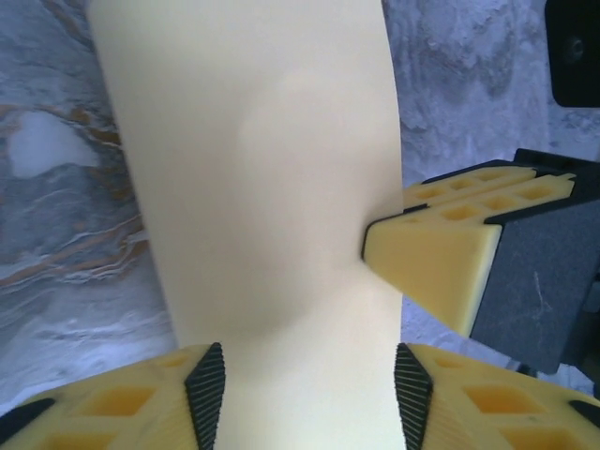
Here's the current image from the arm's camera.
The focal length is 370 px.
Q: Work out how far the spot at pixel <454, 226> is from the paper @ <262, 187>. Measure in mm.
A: 56 mm
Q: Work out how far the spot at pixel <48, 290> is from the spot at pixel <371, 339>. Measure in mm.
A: 104 mm
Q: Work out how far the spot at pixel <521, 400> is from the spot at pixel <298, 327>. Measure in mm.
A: 70 mm
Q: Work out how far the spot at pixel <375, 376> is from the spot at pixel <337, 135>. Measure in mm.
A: 88 mm
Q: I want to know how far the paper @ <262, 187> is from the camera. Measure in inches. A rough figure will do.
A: 4 in
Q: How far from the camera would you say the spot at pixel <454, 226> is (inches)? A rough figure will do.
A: 4 in
